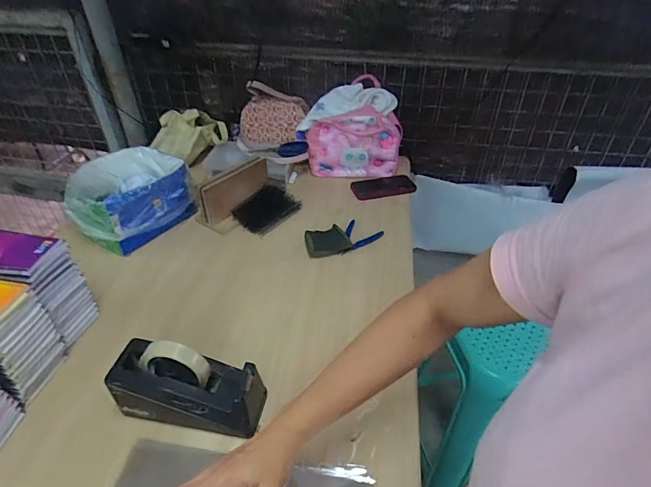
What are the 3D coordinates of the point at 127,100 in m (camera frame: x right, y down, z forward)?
(-0.639, -0.461, 1.317)

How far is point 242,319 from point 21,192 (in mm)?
1590

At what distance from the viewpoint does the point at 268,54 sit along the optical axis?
1.217 metres

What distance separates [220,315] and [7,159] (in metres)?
1.616

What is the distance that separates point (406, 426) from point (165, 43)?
1212 mm

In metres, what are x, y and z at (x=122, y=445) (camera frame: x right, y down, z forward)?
(-0.310, 0.309, 0.621)

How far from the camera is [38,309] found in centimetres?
61.8

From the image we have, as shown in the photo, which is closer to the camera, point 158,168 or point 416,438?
point 416,438

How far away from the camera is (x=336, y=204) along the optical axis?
1094 millimetres

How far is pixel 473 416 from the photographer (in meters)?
1.021

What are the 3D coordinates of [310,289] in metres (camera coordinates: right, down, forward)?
(-0.031, 0.094, 0.830)

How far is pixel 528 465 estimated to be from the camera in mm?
209

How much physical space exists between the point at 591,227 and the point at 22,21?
1.585 meters

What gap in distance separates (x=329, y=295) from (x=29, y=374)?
508mm

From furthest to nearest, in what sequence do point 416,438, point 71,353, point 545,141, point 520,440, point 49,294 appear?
point 545,141 > point 71,353 > point 49,294 > point 416,438 > point 520,440

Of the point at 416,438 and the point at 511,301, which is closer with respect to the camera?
the point at 511,301

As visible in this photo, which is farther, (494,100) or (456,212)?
(456,212)

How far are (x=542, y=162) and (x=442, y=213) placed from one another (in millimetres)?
376

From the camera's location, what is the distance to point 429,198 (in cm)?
142.1

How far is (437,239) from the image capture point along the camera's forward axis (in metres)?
1.489

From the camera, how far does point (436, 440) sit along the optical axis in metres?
1.442

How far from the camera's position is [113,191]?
1.004m

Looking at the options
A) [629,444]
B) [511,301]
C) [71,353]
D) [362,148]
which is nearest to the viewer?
[629,444]
